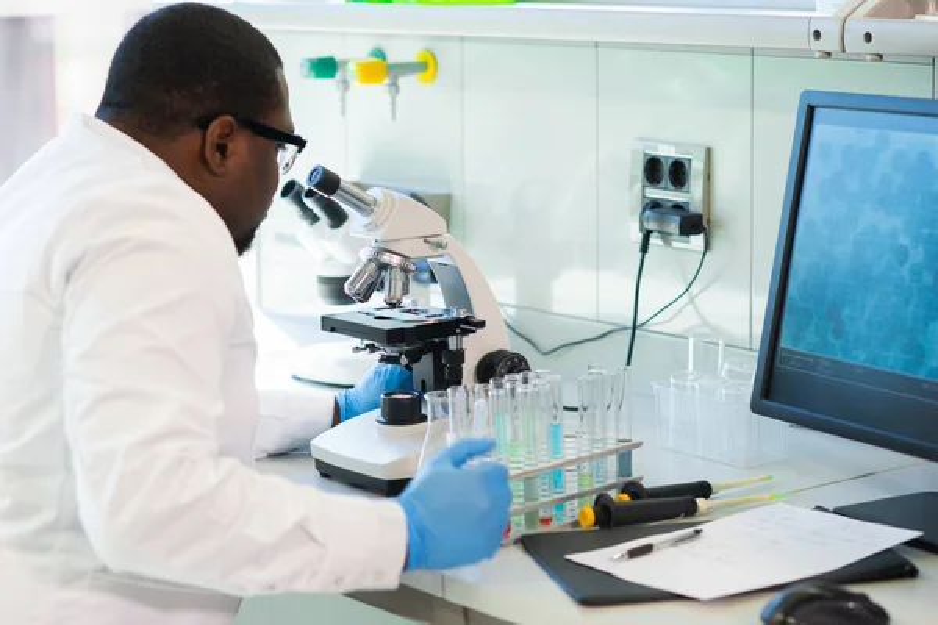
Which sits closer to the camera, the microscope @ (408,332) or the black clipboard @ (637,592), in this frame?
black clipboard
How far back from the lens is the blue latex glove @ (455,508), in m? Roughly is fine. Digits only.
1.87
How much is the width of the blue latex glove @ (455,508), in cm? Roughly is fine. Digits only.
9
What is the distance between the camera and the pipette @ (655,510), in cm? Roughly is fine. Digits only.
203
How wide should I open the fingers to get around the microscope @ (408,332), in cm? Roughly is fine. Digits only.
18
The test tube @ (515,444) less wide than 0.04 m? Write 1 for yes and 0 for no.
1
